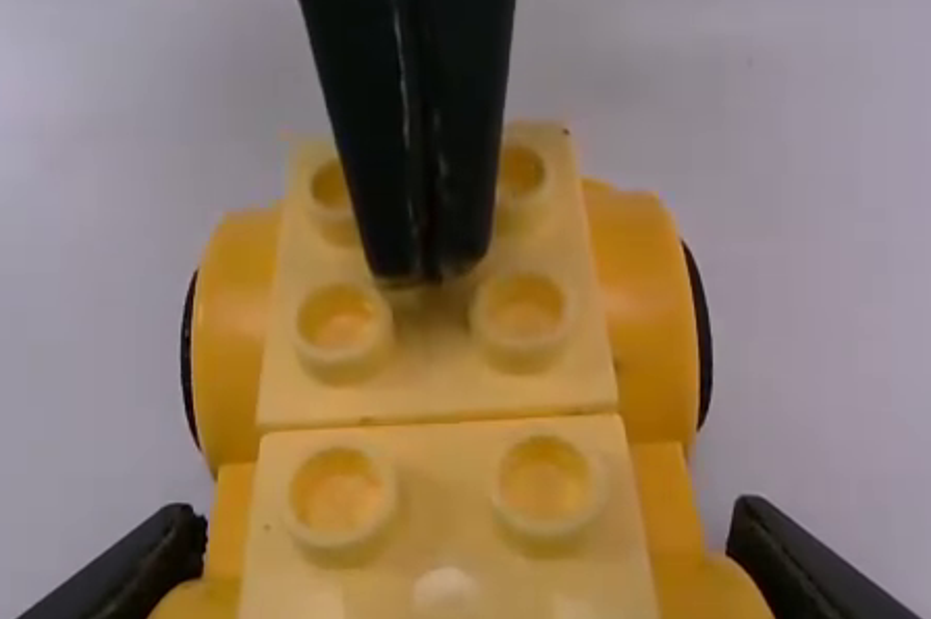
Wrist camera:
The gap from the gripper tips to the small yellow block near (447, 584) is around 0.035 m.
